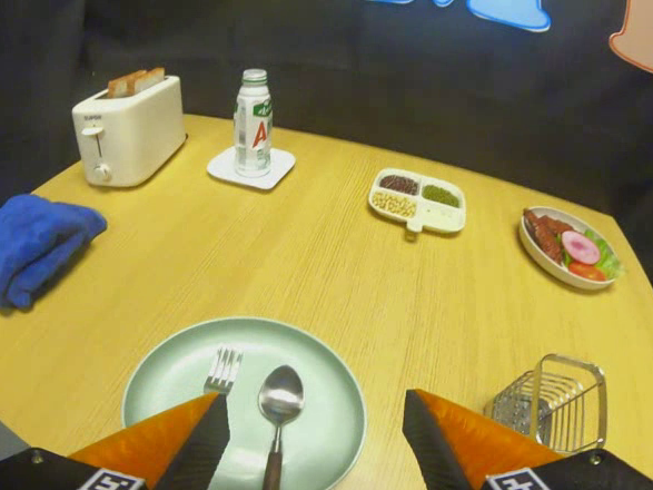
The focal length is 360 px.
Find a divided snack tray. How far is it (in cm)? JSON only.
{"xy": [407, 208], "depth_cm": 53.1}
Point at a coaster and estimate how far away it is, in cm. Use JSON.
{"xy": [224, 164], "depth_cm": 61.0}
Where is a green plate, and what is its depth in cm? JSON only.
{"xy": [323, 437], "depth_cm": 25.9}
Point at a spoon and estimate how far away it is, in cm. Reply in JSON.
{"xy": [278, 400], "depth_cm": 28.5}
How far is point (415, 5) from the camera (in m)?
0.482
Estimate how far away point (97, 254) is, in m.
0.410
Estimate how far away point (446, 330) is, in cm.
36.9
